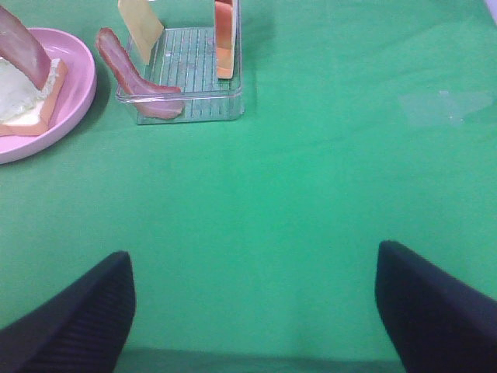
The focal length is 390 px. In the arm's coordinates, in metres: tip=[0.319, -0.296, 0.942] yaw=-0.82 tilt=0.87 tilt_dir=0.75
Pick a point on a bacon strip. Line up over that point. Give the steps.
Bacon strip: pixel (21, 50)
Going straight down, the gripper lands at: (241, 342)
Error right in the image ≈ -0.224 m
Error up in the image ≈ 0.270 m
Image right, in the arm's axes = (cos(yaw), sin(yaw)) = (cos(-0.82), sin(-0.82)) = (0.682, -0.731)
Image up, in the arm's axes = (-sin(yaw), cos(yaw)) = (0.731, 0.682)
Move = error right × image right + error up × image up = -0.224 × (0.682, -0.731) + 0.270 × (0.731, 0.682) = (0.045, 0.348) m
New position = tip + move = (0.319, -0.296) + (0.045, 0.348) = (0.364, 0.052) m
Distance to move = √(0.045² + 0.348²) = 0.351 m
Lined up before moving (within 0.02 m)? 0.351 ≥ 0.02, so no
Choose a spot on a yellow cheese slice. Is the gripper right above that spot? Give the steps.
Yellow cheese slice: pixel (144, 25)
Going straight down, the gripper lands at: (241, 342)
Error right in the image ≈ -0.120 m
Error up in the image ≈ 0.357 m
Image right, in the arm's axes = (cos(yaw), sin(yaw)) = (cos(-0.82), sin(-0.82)) = (0.682, -0.731)
Image up, in the arm's axes = (-sin(yaw), cos(yaw)) = (0.731, 0.682)
Move = error right × image right + error up × image up = -0.120 × (0.682, -0.731) + 0.357 × (0.731, 0.682) = (0.179, 0.331) m
New position = tip + move = (0.319, -0.296) + (0.179, 0.331) = (0.498, 0.035) m
Distance to move = √(0.179² + 0.331²) = 0.376 m
Lined up (within 0.02 m)? 0.376 ≥ 0.02, so no
